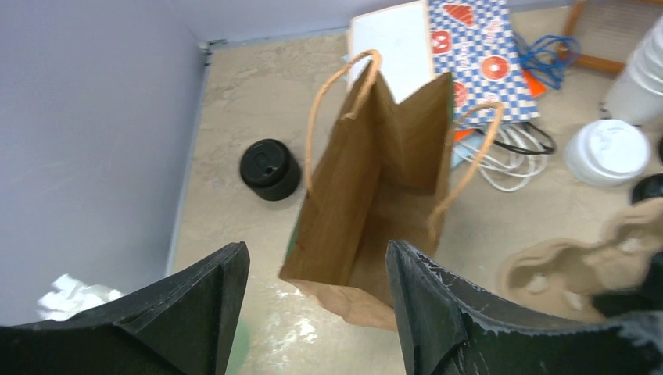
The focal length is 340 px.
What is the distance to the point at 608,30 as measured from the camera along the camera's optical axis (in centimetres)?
56.6

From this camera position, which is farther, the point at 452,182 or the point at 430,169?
the point at 452,182

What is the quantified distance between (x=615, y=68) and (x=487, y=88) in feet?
0.664

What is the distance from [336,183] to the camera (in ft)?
1.074

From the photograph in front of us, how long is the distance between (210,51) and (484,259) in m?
0.683

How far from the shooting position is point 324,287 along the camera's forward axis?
0.248 m

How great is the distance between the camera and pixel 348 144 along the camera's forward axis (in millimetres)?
323

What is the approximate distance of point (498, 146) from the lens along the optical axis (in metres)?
0.525

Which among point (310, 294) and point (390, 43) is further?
point (390, 43)

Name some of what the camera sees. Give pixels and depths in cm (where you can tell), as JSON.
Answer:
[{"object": "black-lidded cup", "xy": [270, 168], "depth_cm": 51.3}, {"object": "bag", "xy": [375, 187]}]

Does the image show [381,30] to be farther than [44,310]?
Yes

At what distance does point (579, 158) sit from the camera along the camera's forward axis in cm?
46.6

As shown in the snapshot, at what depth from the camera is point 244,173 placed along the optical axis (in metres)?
0.516

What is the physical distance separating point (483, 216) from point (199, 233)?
452 mm

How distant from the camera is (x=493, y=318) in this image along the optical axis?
65 millimetres

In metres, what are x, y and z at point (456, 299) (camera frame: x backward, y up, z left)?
(-0.081, -0.026, -0.029)

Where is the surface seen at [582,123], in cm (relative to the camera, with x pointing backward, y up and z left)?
(-51.9, 10.6, -38.5)

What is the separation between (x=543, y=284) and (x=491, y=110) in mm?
284
